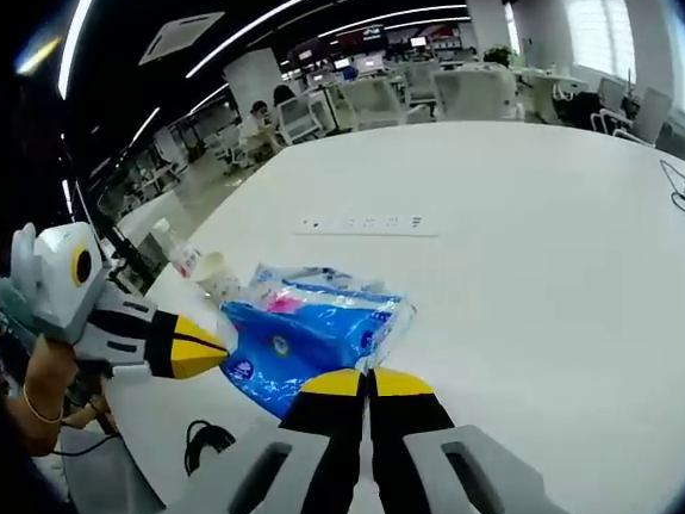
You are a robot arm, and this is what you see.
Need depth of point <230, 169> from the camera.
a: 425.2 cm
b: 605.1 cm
a: 425.2 cm
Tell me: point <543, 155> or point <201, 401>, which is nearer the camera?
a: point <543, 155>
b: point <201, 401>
b: point <201, 401>
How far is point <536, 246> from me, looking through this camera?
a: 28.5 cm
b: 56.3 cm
a: 28.5 cm
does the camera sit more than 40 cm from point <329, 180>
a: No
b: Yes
b: Yes
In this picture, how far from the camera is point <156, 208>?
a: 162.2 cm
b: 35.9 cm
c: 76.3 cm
a: 162.2 cm
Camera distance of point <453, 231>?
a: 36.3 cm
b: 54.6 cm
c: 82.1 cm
a: 36.3 cm
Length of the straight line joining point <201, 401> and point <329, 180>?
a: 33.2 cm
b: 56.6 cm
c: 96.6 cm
b: 56.6 cm
